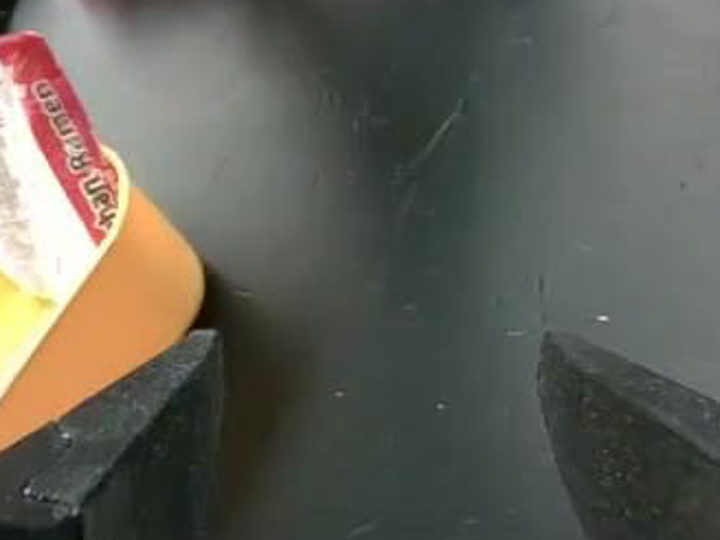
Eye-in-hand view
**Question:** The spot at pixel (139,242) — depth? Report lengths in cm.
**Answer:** Approximately 27.2cm.

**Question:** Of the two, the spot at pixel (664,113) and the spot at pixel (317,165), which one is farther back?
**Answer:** The spot at pixel (317,165).

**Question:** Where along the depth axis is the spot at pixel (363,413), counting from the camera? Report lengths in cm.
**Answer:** Approximately 27.3cm.

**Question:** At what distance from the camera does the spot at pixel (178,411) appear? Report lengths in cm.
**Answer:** Approximately 8.2cm.

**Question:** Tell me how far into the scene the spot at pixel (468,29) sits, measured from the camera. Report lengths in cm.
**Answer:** Approximately 33.2cm.

